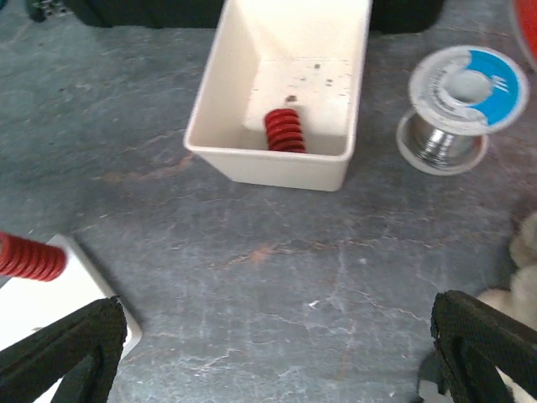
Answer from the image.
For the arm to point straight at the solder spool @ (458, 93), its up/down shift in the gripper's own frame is 4.1 centimeters up.
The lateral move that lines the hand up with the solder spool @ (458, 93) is 11.5 centimeters right.
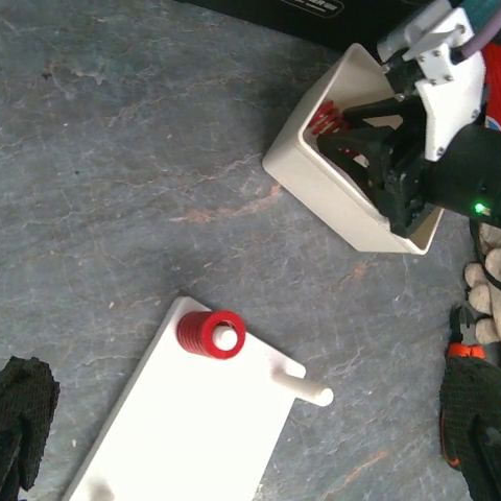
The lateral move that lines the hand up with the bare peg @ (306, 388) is 3.7 centimeters right.
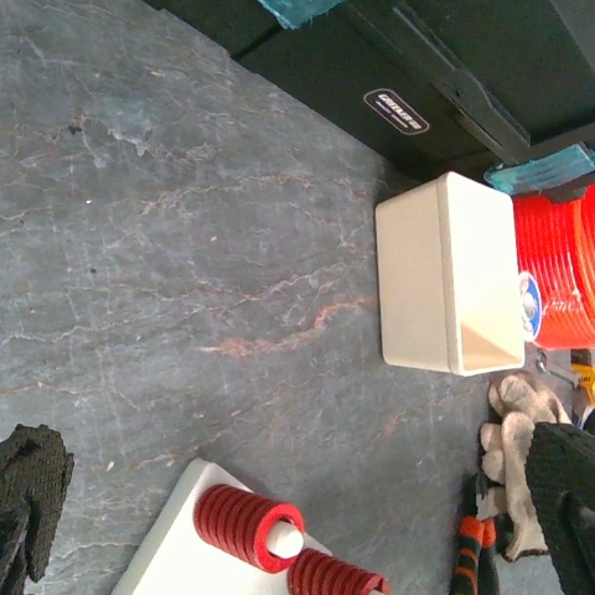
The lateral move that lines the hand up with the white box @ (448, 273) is 10.1 centimeters right.
